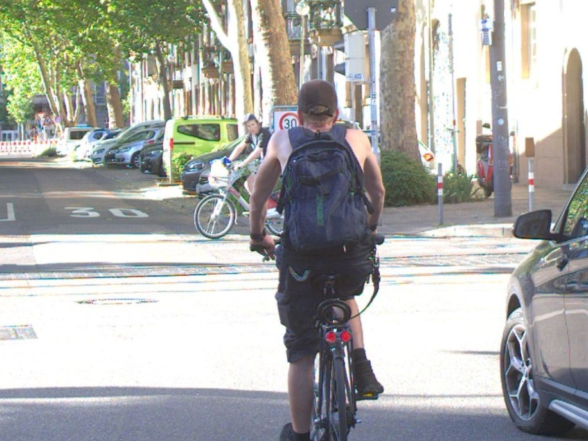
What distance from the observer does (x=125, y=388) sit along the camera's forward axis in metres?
13.5

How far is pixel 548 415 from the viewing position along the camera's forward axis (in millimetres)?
11486

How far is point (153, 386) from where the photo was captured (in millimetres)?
13653

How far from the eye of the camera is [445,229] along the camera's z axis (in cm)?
3392

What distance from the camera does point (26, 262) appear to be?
91.8ft

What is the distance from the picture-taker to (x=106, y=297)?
21.4m

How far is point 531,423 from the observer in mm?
11497

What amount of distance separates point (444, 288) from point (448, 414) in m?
9.36

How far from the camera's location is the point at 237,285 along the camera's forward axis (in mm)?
23051

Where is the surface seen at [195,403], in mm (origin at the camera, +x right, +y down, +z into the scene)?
(-568, 1049, 12735)

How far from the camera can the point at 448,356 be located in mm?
15518

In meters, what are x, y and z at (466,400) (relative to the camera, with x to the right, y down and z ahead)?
(1.02, 1.06, 13.07)

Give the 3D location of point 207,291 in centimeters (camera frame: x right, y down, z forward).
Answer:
(-87, 71, 2225)
